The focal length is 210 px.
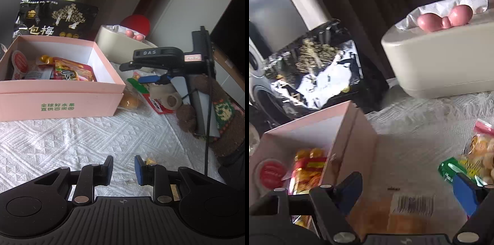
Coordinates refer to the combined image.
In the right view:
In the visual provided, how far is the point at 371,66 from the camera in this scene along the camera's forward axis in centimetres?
33.2

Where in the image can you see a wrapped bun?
(403, 213)

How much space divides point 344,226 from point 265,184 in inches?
11.54

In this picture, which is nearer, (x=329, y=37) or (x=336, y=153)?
(x=336, y=153)

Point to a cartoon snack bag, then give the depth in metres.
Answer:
[493,161], 0.161 metres

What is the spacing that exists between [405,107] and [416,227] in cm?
19.2

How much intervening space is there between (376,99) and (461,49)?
0.165m

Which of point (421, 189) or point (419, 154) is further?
point (419, 154)

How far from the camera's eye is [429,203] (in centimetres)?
18.4

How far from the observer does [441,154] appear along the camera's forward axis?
0.220 meters

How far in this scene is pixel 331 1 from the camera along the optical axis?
0.375m

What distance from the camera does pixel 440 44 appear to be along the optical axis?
222 millimetres

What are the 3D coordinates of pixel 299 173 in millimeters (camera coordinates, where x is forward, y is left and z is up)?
(267, 100, -67)

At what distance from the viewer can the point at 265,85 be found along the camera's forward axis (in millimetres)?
876

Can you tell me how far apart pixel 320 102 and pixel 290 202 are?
0.984 feet

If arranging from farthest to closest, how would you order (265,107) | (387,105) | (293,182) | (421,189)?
(265,107)
(387,105)
(293,182)
(421,189)

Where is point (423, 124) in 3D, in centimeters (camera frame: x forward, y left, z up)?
(26.7, -6.7, -0.2)

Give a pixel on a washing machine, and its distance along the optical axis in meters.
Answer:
(249, 59), 0.773 meters

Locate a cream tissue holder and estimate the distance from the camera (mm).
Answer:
[474,54], 214 mm

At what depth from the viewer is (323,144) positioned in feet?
1.057

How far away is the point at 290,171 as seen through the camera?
0.332m
